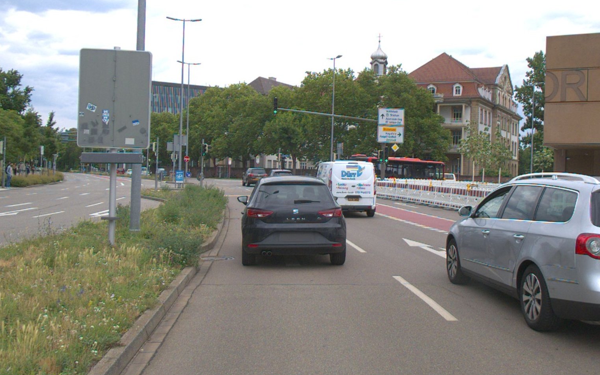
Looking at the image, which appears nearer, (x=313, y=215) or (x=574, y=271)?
(x=574, y=271)

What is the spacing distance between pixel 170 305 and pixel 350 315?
1.91 meters

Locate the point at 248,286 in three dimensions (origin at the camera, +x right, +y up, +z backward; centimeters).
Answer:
(-68, -124, -847)

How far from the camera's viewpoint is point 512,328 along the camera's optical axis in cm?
629

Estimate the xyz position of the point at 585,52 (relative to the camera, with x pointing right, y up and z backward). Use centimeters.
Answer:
(1266, 570, -2804)

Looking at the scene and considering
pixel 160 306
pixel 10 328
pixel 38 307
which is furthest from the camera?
pixel 160 306

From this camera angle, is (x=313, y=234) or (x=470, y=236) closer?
(x=470, y=236)

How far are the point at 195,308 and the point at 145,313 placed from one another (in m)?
0.85

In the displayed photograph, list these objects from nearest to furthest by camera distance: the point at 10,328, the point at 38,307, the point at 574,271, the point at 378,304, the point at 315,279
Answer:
1. the point at 10,328
2. the point at 574,271
3. the point at 38,307
4. the point at 378,304
5. the point at 315,279

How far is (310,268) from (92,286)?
3917 mm

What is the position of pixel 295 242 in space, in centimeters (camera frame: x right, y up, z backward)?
(-7, -78, -956)

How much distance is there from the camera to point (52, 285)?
22.7 feet

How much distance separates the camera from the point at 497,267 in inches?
290

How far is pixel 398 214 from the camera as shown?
24.7 metres

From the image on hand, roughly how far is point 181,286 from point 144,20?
277 inches

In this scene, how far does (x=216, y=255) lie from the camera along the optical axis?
11821mm

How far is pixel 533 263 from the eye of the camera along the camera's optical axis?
21.0 ft

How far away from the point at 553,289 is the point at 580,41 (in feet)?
83.6

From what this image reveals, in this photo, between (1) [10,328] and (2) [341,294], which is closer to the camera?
(1) [10,328]

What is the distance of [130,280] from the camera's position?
25.1 ft

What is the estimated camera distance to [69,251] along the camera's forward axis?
9.25 m

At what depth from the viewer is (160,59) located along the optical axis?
35.8 feet

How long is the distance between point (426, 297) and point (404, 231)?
9.80 metres
